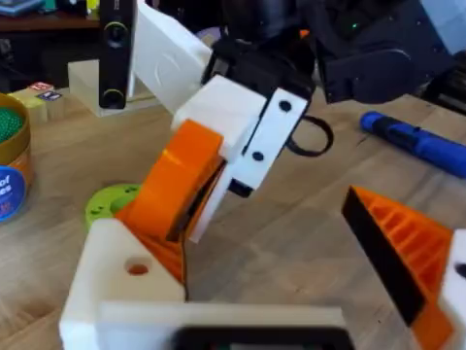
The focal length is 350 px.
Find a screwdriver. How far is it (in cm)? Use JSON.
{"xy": [451, 156], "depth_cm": 56.3}
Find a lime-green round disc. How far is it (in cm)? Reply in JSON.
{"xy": [111, 198], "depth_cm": 40.8}
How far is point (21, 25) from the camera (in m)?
1.31
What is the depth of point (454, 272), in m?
0.12
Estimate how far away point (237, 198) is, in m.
0.47
